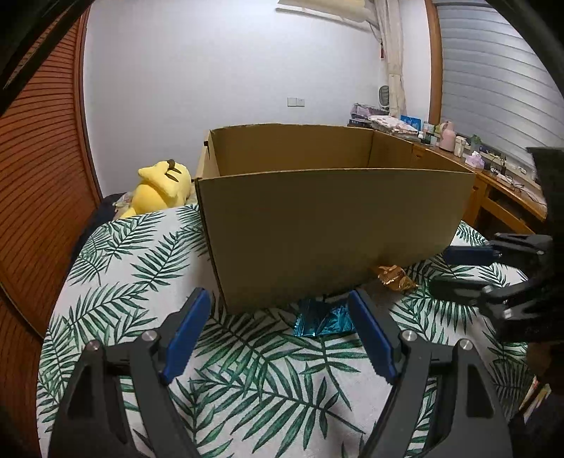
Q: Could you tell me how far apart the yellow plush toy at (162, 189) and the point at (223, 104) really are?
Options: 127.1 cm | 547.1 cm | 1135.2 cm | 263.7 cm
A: 127.1 cm
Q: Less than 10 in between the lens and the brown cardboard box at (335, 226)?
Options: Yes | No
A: Yes
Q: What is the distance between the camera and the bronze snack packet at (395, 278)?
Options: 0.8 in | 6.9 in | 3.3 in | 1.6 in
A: 6.9 in
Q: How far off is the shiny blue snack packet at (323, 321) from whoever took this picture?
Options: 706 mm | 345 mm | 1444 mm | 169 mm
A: 169 mm
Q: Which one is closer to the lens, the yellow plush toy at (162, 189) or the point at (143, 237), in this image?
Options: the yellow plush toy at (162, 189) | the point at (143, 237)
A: the point at (143, 237)
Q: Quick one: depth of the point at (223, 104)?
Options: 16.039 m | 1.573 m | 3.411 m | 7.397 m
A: 1.573 m
